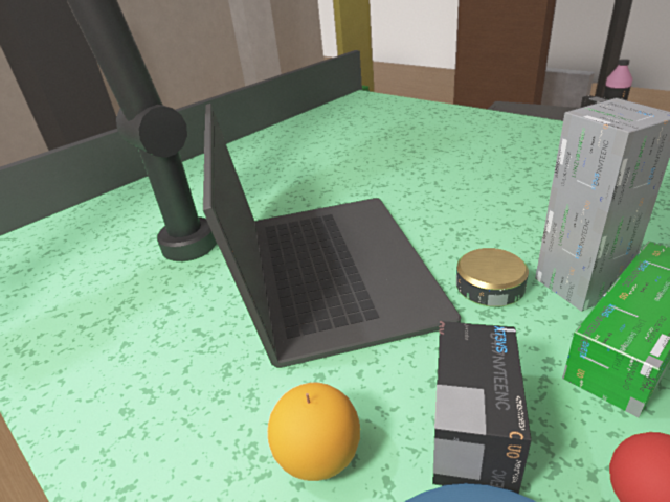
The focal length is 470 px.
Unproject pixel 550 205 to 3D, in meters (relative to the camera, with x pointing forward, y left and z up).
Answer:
(0.540, -0.248, 0.053)

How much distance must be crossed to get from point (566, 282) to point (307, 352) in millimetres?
316

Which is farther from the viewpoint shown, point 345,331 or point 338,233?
point 338,233

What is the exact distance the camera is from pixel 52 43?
1949mm

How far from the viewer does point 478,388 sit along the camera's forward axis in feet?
1.230

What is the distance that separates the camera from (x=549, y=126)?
102.9cm

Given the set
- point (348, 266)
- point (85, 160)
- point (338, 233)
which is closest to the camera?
point (348, 266)

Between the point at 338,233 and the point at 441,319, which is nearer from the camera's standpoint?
the point at 441,319

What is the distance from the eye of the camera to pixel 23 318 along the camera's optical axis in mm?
636

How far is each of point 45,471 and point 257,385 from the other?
0.682 ft

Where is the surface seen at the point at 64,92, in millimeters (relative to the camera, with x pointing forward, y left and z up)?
(2038, 1180, 691)

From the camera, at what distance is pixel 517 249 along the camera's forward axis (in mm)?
660

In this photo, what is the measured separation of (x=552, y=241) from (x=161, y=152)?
1.664ft

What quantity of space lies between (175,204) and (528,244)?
1.676ft

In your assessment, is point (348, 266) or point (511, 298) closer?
point (511, 298)

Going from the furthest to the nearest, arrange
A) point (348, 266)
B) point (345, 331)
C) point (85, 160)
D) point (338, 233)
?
1. point (85, 160)
2. point (338, 233)
3. point (348, 266)
4. point (345, 331)

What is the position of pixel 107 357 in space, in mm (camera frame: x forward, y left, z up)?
(558, 272, -127)

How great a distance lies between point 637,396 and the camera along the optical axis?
0.417 metres

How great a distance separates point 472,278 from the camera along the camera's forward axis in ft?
1.837

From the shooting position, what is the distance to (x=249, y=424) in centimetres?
46.1

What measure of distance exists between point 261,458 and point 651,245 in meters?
0.481

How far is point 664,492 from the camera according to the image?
0.319 meters

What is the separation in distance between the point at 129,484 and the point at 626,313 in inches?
19.20
